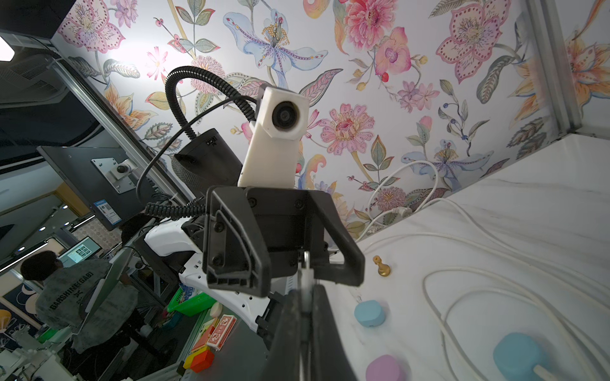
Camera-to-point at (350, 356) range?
I'd say 41.7 cm.
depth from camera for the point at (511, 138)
I'd say 59.4 cm.
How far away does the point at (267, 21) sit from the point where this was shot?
About 53.3 cm.
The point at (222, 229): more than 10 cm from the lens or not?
yes
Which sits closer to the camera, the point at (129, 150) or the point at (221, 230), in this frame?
The point at (221, 230) is in front.
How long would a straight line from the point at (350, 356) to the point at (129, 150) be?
I get 77.1 cm.
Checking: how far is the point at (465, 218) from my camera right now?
49.9 cm, roughly.
